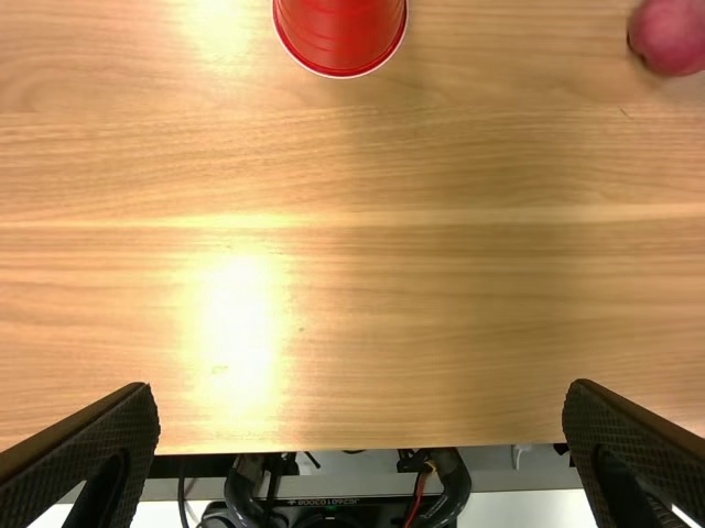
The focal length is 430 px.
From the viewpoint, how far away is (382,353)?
32.8cm

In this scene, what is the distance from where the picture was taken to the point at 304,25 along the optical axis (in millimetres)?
261

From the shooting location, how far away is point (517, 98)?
317mm

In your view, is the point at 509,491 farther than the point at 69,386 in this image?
Yes

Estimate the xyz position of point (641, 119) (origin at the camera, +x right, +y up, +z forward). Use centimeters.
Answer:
(21.5, 10.8, 32.1)

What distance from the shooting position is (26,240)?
1.022 ft

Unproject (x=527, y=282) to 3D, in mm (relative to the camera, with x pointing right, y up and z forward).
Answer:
(130, -15, 328)

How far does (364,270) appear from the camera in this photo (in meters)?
0.323

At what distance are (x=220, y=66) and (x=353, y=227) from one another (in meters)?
0.149

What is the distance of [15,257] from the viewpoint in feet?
1.024

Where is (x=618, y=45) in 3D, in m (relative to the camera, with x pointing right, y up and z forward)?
(0.195, 0.161, 0.316)

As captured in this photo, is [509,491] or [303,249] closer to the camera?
[303,249]

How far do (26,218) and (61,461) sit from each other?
1.063 feet

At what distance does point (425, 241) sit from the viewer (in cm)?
32.3

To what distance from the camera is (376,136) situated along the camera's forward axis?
0.315 meters

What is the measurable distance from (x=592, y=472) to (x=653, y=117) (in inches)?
13.44

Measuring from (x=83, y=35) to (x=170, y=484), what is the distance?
0.348 m

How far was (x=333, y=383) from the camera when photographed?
329 millimetres

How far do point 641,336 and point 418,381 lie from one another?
7.07 inches

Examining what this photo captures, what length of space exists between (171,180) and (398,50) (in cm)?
19.0

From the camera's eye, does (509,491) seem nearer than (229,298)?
No
